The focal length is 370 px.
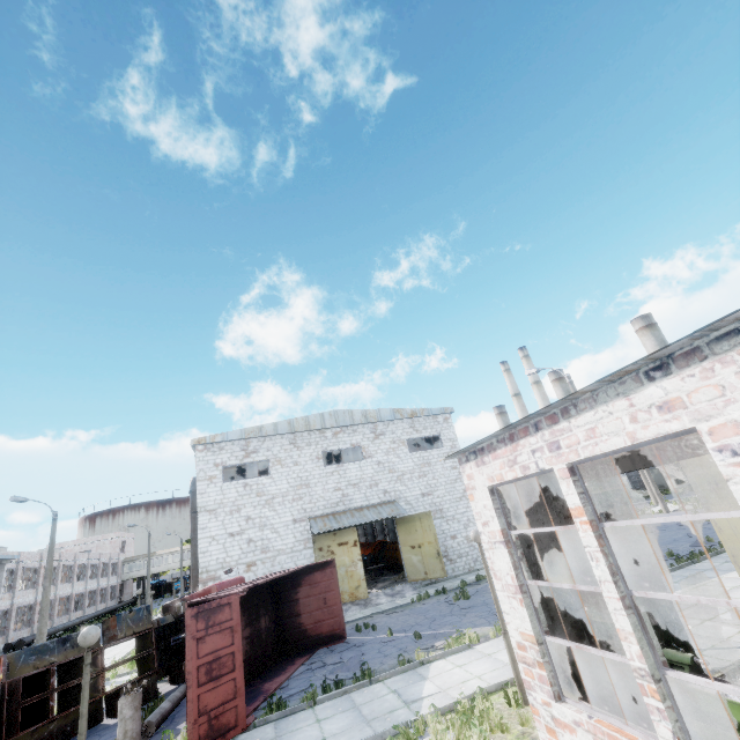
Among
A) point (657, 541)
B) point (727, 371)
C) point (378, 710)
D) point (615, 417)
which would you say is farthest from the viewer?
point (657, 541)

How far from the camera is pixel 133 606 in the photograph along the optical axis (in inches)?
2491

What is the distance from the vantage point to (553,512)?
7.38 m

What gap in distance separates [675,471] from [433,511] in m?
47.5

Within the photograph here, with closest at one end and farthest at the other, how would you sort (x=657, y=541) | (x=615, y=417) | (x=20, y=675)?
(x=615, y=417) → (x=20, y=675) → (x=657, y=541)

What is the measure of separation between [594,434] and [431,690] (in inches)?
345

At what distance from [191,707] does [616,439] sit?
36.1 feet

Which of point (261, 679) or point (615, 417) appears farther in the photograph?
point (261, 679)

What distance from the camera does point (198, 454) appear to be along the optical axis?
23391 millimetres

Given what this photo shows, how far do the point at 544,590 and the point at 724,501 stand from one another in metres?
9.15

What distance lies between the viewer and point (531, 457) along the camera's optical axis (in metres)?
5.65

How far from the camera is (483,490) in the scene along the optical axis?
22.5 ft

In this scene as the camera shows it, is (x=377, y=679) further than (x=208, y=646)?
Yes

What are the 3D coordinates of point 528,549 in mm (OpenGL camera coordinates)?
(2969, -3358, -6910)

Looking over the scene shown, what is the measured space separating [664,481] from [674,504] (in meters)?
24.6

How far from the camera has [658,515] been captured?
31609 mm

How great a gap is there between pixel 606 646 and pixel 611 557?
337 centimetres

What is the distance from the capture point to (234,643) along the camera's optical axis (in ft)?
32.4

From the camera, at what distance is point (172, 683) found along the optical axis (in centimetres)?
1466

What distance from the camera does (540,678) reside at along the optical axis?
5.80 m

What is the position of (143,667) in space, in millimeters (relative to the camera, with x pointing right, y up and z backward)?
(-8558, -11272, -14008)

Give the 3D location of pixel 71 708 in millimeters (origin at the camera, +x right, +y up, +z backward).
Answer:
(-9385, -10619, -11617)

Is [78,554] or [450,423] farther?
[78,554]
